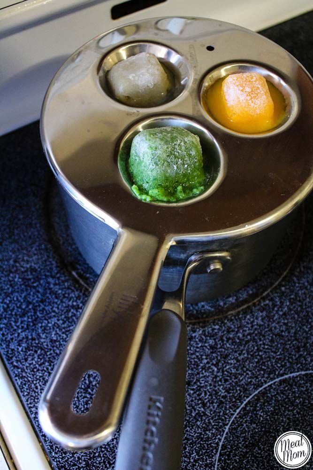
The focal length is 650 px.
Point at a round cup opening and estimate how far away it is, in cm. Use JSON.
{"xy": [207, 149], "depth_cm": 42.6}
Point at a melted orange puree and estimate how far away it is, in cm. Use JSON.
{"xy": [248, 126], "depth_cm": 43.3}
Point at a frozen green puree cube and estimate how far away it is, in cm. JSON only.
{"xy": [166, 165], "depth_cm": 39.9}
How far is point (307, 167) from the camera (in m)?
0.404
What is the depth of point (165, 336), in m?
0.358
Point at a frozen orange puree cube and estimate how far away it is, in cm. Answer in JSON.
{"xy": [247, 98], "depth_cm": 42.7}
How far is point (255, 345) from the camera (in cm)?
45.4
